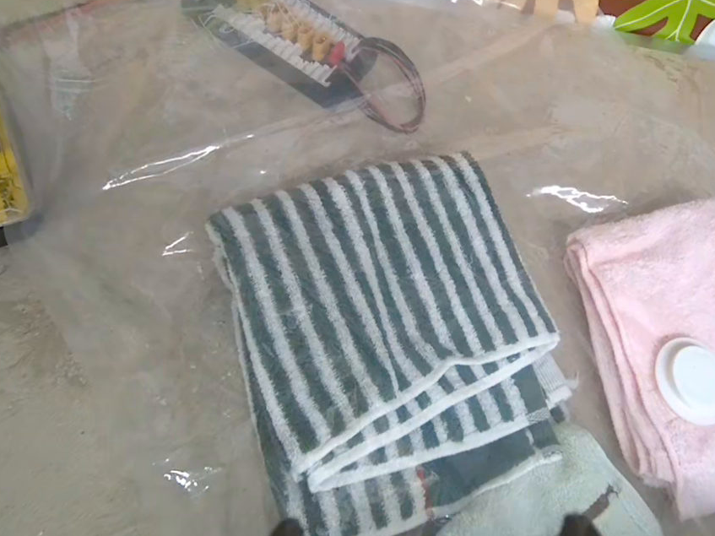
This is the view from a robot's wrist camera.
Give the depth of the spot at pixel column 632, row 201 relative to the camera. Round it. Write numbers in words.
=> Forty-five centimetres
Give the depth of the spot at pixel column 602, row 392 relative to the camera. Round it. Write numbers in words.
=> Thirty-eight centimetres
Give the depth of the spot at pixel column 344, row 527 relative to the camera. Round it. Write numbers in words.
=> Thirty centimetres
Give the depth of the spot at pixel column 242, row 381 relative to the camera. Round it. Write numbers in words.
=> Thirty-five centimetres
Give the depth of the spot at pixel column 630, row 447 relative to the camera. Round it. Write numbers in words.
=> Thirty-five centimetres
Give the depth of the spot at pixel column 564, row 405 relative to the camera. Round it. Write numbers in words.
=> Thirty-four centimetres
